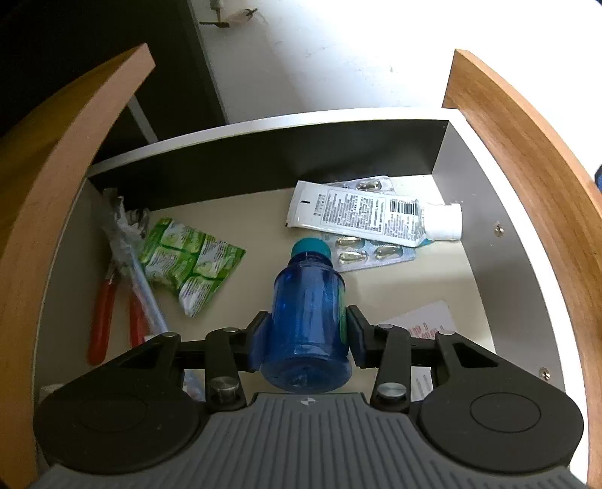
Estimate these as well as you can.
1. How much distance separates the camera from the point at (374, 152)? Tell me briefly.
Around 8.5 inches.
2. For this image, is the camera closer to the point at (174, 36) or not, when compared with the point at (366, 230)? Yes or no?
No
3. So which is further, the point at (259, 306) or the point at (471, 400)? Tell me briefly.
Probably the point at (259, 306).
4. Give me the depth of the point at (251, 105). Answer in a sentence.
The camera is 18.5 inches from the point at (251, 105).
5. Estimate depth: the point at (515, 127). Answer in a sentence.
The depth is 5.1 inches.
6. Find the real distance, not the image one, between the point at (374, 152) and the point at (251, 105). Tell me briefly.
Close to 14.0 inches.
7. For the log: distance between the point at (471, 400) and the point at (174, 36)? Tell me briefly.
Straight line: 17.7 inches.
